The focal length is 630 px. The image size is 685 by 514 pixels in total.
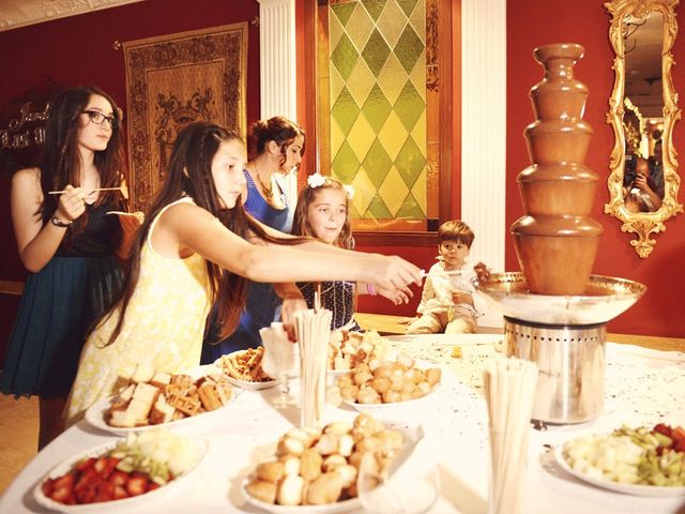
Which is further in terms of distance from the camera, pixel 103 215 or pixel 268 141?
pixel 268 141

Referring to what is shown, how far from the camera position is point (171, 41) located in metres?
6.06

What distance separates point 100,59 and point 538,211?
630 centimetres

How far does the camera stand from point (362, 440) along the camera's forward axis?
43.3 inches

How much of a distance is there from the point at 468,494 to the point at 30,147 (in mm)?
7072

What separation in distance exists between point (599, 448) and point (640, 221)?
345cm

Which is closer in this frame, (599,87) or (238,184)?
(238,184)

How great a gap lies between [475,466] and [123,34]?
6384 millimetres

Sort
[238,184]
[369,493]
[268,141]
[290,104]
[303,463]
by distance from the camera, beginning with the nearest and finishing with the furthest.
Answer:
1. [369,493]
2. [303,463]
3. [238,184]
4. [268,141]
5. [290,104]

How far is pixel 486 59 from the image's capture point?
14.9 ft

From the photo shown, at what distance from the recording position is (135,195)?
6.38 meters

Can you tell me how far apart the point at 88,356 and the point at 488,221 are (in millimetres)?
3321

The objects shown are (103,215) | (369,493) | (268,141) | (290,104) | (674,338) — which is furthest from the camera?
(290,104)

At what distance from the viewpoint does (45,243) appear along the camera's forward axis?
8.27 ft

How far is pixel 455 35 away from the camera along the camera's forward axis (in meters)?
4.70

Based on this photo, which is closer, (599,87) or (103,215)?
(103,215)

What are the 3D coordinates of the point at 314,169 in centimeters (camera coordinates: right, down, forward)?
(-24, -73, 529)

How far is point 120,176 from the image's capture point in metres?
2.71

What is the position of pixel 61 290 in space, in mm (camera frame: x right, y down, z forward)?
(-1226, 147, 2748)

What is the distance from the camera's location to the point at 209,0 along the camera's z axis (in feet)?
19.2

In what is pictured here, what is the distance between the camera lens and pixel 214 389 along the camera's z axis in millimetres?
1509

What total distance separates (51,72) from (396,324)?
5002 millimetres

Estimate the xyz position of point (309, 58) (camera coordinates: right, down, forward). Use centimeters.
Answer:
(-27, -165, 524)
